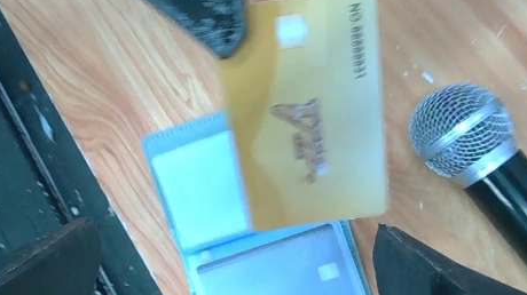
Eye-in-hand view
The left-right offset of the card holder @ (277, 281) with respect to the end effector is 1.9 cm right.
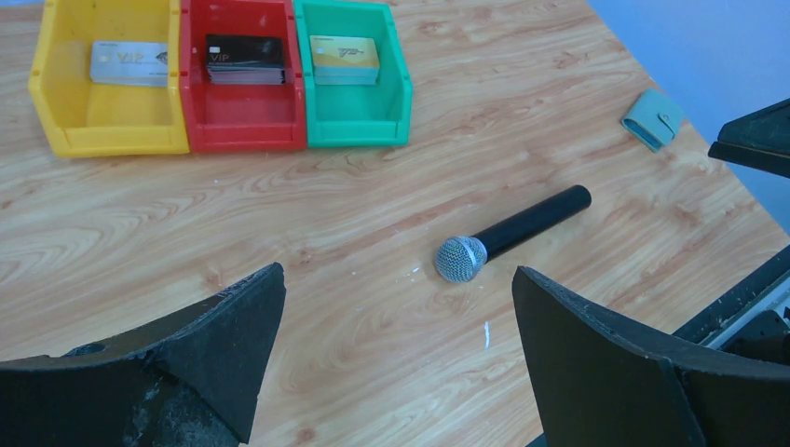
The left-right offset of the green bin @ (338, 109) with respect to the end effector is 8.2 cm left.
